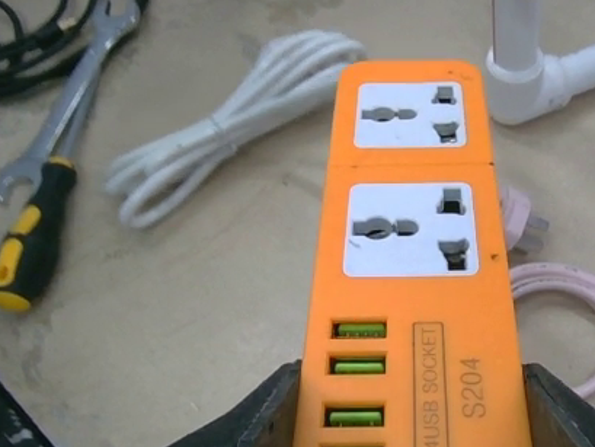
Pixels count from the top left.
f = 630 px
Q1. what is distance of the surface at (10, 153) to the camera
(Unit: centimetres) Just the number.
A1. 47.5

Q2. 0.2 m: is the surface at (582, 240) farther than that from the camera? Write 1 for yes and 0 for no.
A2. 1

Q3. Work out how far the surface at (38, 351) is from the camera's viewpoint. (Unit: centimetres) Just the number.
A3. 38.9

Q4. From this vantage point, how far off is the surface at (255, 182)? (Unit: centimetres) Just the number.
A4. 41.2

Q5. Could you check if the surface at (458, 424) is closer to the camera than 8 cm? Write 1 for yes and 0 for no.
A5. 0

